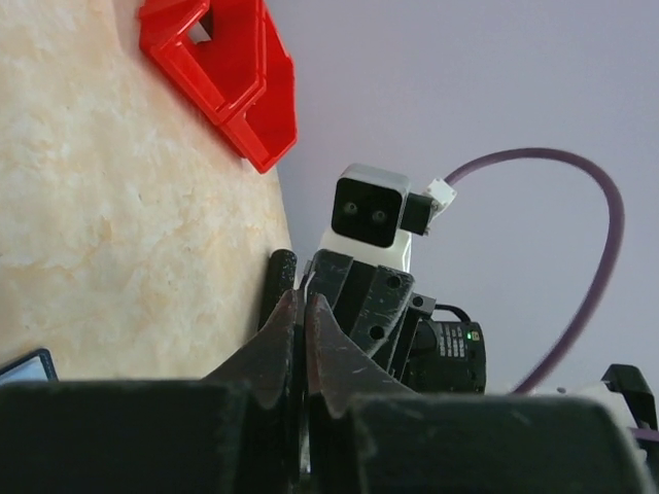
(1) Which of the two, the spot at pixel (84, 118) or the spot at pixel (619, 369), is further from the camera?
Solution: Of the spot at pixel (84, 118) and the spot at pixel (619, 369), the one with the larger depth is the spot at pixel (619, 369).
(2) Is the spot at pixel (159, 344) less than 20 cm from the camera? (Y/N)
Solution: N.
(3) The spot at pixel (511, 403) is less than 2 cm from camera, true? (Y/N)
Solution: N.
